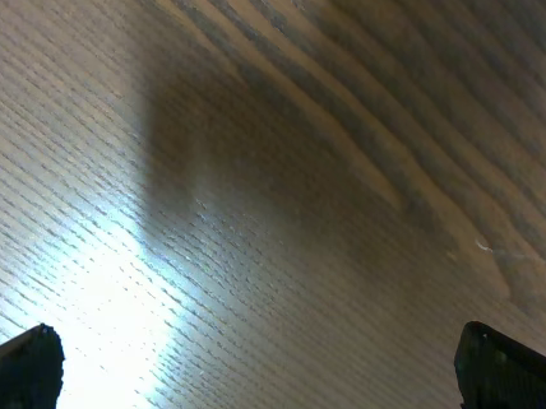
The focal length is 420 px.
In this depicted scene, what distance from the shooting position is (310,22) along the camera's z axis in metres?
0.15

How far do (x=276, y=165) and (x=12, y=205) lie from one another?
99 mm

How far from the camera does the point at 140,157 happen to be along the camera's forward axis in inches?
5.88

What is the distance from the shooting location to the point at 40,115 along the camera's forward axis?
0.466 ft

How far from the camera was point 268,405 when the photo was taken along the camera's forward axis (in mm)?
174

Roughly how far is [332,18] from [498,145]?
0.08m

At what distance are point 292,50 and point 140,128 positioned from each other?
6.2 cm

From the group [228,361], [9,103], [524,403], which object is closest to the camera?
[524,403]

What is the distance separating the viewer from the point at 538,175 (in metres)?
0.17

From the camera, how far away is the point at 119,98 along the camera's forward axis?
145 millimetres

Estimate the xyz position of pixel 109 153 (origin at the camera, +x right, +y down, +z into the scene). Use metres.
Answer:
(-0.060, -0.019, 0.148)

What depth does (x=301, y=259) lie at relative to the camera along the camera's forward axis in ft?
0.54

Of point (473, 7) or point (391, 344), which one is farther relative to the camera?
point (391, 344)

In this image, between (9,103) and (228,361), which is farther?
(228,361)

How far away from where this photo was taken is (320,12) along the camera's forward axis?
0.15 m

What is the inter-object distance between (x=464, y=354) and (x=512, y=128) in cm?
10.9

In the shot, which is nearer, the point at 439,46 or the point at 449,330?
the point at 439,46

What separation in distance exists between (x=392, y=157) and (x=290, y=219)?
46mm

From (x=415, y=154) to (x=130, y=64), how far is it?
0.362ft

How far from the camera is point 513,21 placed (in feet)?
0.51

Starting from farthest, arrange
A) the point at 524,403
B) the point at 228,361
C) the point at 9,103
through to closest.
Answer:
1. the point at 228,361
2. the point at 9,103
3. the point at 524,403

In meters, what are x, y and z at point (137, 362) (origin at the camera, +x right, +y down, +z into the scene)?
(-0.055, 0.063, 0.163)

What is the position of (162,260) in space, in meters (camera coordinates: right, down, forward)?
(-0.042, 0.022, 0.157)
